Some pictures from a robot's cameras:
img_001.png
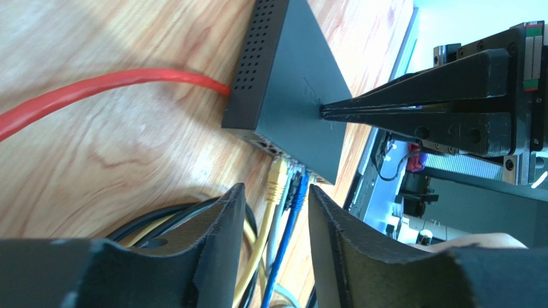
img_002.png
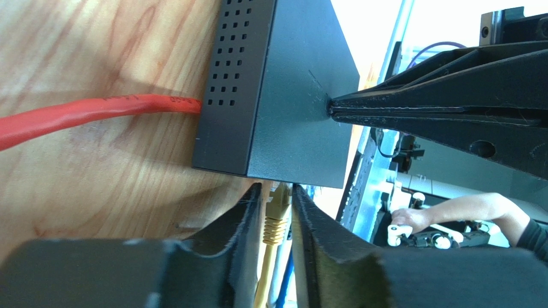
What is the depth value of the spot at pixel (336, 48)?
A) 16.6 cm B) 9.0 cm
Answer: A
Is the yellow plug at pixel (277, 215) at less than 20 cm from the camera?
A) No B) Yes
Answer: B
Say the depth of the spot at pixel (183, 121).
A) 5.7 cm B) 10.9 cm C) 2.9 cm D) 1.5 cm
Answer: B
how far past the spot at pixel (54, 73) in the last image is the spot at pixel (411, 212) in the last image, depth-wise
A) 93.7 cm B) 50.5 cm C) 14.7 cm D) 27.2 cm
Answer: A
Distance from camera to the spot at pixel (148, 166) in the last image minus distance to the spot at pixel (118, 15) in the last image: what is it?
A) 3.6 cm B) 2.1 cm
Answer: B
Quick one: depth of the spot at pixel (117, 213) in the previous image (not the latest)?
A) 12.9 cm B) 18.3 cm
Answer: A
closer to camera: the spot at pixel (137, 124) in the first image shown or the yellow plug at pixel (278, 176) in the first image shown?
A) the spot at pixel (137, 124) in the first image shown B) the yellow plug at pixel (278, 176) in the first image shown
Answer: A
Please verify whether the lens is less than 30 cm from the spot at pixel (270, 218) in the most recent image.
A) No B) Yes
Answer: B
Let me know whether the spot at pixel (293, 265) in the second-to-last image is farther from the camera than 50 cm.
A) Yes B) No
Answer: B
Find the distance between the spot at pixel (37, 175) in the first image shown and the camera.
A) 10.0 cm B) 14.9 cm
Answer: A
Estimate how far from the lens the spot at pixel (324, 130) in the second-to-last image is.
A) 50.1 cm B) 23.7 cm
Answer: B
